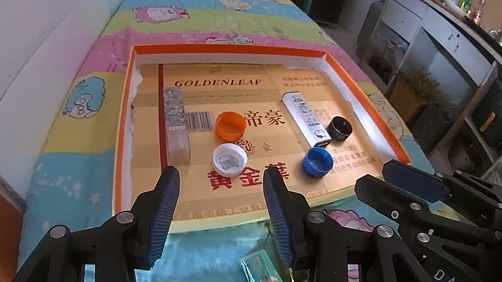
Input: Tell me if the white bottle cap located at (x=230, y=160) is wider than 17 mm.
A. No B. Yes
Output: B. Yes
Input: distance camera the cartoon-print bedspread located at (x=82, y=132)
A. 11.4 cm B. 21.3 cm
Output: B. 21.3 cm
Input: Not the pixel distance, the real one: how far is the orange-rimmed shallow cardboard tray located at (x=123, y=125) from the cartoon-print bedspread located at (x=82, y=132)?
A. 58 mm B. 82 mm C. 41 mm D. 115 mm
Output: A. 58 mm
